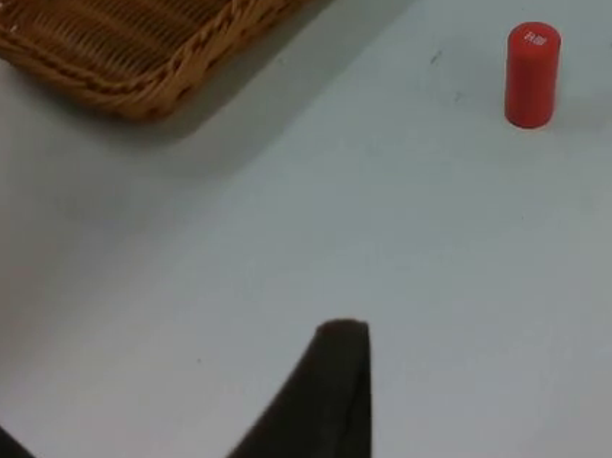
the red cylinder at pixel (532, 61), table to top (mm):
60
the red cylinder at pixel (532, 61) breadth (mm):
27
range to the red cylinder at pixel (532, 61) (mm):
479
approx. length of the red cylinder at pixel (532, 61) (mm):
63
